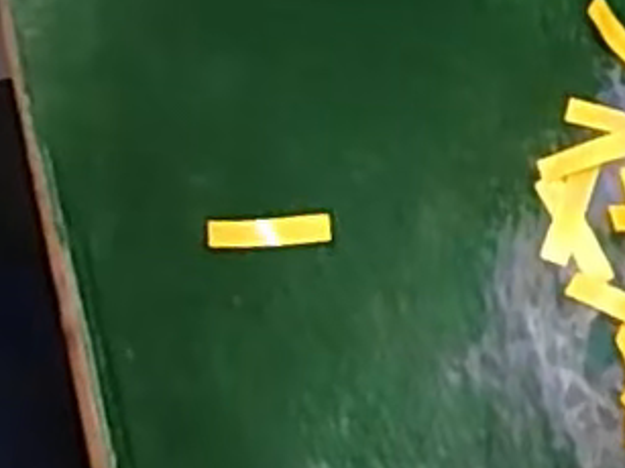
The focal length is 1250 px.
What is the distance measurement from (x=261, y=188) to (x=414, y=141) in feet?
0.131

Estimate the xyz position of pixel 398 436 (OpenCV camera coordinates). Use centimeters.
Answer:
(2.0, 4.8, 29.7)

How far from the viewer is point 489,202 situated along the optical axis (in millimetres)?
309

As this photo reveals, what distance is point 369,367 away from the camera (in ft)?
0.988

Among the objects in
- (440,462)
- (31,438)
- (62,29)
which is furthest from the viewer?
(31,438)

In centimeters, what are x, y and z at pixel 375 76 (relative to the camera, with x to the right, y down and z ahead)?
(1.6, -4.0, 31.8)

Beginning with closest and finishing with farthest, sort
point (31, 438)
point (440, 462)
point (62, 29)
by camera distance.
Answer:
point (440, 462)
point (62, 29)
point (31, 438)

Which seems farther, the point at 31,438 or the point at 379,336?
the point at 31,438

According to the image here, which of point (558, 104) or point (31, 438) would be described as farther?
point (31, 438)

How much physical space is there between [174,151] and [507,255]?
0.284 feet

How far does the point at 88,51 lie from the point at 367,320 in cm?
9.9

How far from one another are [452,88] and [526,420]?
85 mm

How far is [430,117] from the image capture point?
1.030 feet

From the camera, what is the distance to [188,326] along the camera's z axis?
30.4 cm

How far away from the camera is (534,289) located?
0.304m

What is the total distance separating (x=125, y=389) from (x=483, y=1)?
5.25 inches

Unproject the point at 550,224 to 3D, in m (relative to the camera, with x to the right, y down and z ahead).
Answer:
(0.059, -0.002, 0.307)

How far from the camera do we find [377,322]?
0.304m

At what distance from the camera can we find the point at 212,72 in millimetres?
318

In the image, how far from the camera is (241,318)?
1.000ft

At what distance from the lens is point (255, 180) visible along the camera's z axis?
0.312 m

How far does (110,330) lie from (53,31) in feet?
0.261
